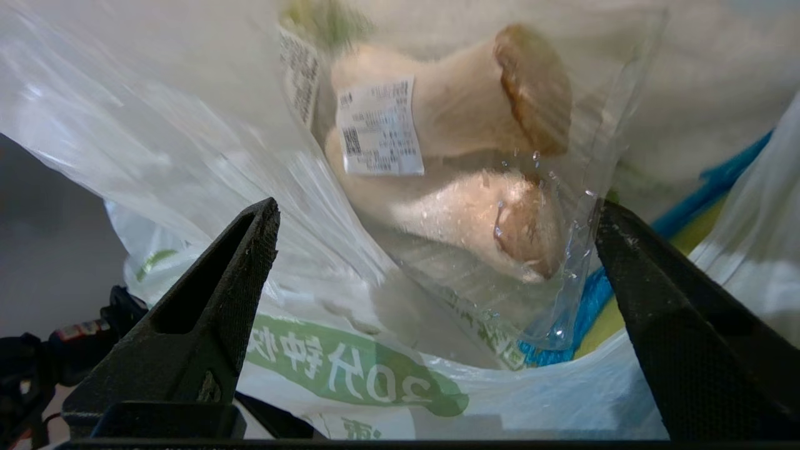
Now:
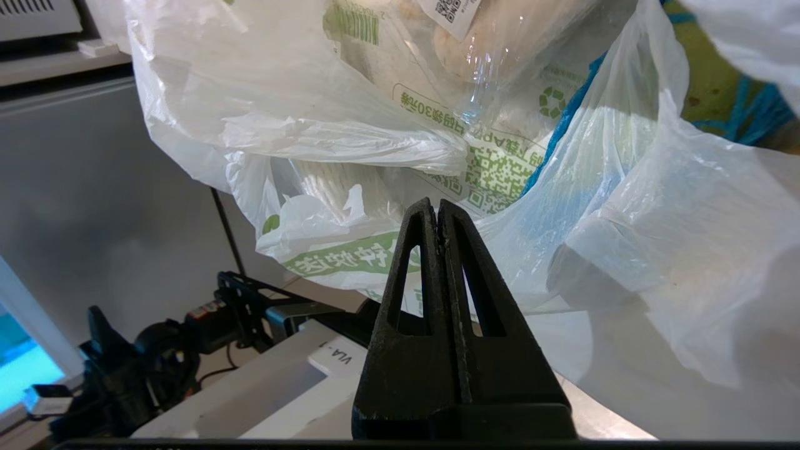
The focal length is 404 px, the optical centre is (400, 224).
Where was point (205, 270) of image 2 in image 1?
[97, 262]
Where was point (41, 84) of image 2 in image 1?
out of view
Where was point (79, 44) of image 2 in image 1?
out of view
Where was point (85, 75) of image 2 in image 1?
out of view
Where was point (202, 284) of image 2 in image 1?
[89, 277]
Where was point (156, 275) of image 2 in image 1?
[29, 256]
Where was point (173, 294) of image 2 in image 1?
[46, 282]
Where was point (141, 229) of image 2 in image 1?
[22, 198]
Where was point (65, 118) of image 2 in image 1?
out of view
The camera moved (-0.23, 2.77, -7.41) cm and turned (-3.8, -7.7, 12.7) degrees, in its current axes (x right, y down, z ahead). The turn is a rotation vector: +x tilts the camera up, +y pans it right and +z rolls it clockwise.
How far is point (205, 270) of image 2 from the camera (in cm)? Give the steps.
In image 1: (97, 262)
Lens distortion: small
Corrected for the turn = (97, 262) rotated by (3.8, 7.7, -12.7) degrees = (187, 287)
Disparity in x = 187 - 205 = -18 px
Pixels from centre = 187 - 400 = -213 px
Depth = (focal length * move right - pixels from centre * move ahead) / disparity = (404 * (-0.23) - (-213) * (-7.41)) / (-18) = (-92.92 - 1578.33) / (-18) = -1671.25 / (-18) = 92.8 cm
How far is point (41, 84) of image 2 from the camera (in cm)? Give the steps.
In image 1: out of view, so can't triangulate
Depth by eye ~ 71.5 cm
